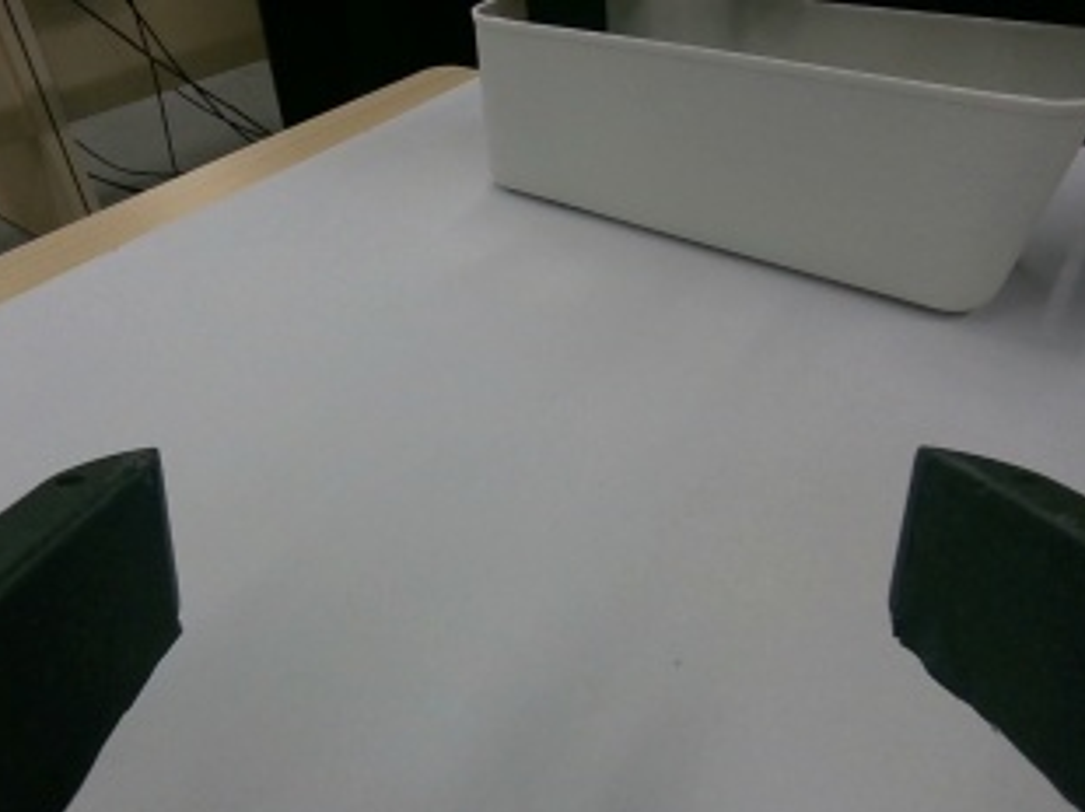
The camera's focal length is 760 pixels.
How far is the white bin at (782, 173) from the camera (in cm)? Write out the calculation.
True span ≈ 26.3 cm
Opposite edges: (484, 116), (1066, 174)
Span in pixels = √((1066 - 484)² + (174 - 116)²) = 585 px
Depth = focal length · true span / span in pixels = 760 · 26.3 / 585 = 34.2 cm
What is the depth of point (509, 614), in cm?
23.0
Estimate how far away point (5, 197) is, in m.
1.78
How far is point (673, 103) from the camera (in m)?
0.35
